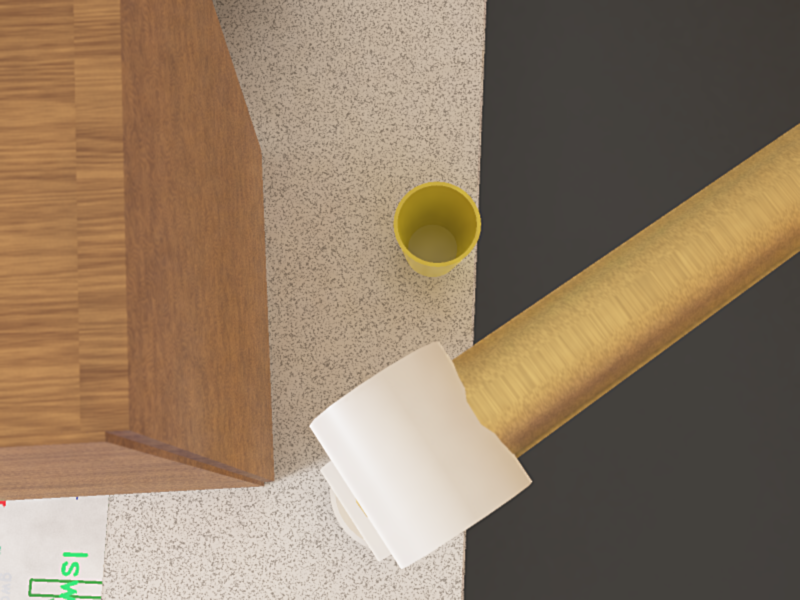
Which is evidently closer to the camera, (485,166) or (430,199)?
(430,199)

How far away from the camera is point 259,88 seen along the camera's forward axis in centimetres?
113.8

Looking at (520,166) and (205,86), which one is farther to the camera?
(520,166)

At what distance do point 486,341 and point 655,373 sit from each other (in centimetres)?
119.3

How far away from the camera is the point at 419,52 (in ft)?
3.756

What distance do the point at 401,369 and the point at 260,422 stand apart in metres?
0.402

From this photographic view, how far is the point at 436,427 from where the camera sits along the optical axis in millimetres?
592

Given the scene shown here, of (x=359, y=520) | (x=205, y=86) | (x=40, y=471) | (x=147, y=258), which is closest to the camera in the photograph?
(x=147, y=258)

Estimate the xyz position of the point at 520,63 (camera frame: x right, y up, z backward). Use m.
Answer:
(0.169, 0.333, -1.857)

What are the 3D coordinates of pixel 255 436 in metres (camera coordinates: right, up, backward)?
(-0.102, -0.097, -0.935)

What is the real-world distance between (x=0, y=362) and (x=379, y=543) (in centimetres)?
52.1

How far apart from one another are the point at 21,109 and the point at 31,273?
6.1cm

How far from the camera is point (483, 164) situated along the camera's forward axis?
1833 millimetres

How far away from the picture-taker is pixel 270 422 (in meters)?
1.072

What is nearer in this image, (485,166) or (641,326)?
(641,326)

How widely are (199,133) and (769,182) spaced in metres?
0.301

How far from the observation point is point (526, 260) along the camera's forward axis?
1.811m

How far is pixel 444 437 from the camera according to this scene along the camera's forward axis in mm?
592

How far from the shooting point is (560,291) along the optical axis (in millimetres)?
655

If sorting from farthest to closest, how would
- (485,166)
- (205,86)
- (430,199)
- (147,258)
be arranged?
1. (485,166)
2. (430,199)
3. (205,86)
4. (147,258)

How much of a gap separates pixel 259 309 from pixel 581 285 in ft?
1.380

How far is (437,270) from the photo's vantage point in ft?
3.437

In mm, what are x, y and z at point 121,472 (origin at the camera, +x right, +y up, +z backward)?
(-147, -91, -697)
